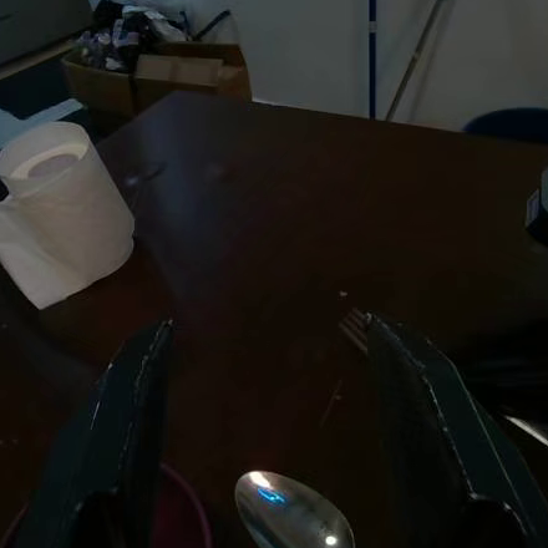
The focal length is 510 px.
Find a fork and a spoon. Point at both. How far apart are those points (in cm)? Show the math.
Fork: at (355, 325), depth ≈ 35.0 cm
Spoon: at (302, 532), depth ≈ 23.6 cm
Gap across the image ≈ 10.1 cm
Depth gap = 35.0 - 23.6 = 11.4 cm
Distance = √(gap across the image² + depth gap²) = √(10.1² + 11.4²) = 15.2 cm
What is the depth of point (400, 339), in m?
0.094
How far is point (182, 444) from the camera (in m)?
0.307
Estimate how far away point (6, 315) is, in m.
0.430
